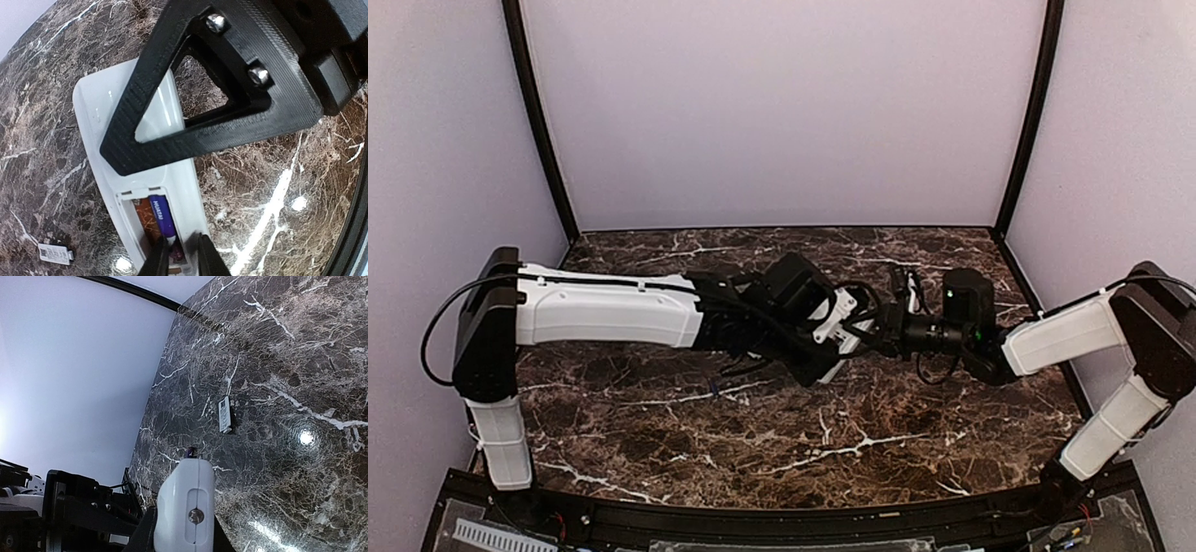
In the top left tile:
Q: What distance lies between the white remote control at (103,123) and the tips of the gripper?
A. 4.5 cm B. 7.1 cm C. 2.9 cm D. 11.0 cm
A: B. 7.1 cm
